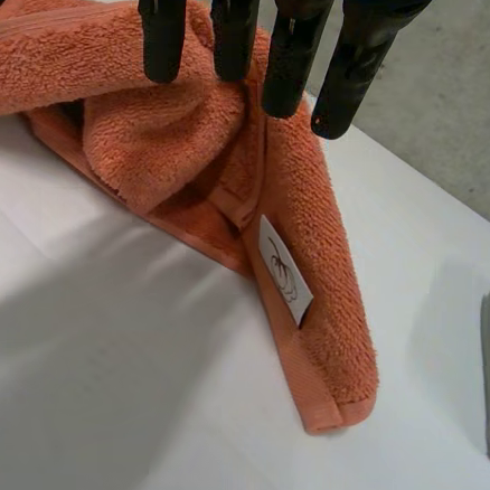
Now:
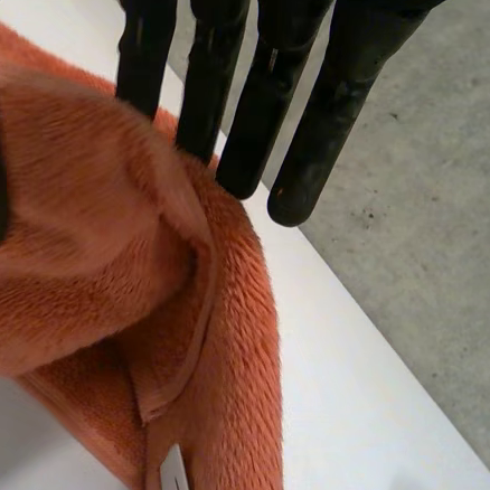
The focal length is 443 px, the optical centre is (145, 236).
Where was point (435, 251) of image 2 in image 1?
[448, 79]
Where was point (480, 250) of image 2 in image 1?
[489, 63]
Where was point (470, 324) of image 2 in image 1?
out of view
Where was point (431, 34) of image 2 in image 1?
out of view
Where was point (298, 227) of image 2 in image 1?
[317, 99]
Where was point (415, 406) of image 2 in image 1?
[457, 217]
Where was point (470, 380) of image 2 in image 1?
out of view
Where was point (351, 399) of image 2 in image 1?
[396, 217]
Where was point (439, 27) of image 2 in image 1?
out of view
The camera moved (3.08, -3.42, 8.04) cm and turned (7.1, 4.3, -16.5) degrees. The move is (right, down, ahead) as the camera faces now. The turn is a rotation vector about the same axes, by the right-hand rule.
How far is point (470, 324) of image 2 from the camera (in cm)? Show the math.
Same point in image 1: out of view, so can't triangulate
Depth: about 47.6 cm
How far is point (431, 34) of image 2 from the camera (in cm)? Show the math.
Same point in image 1: out of view, so can't triangulate
Depth: about 47.6 cm
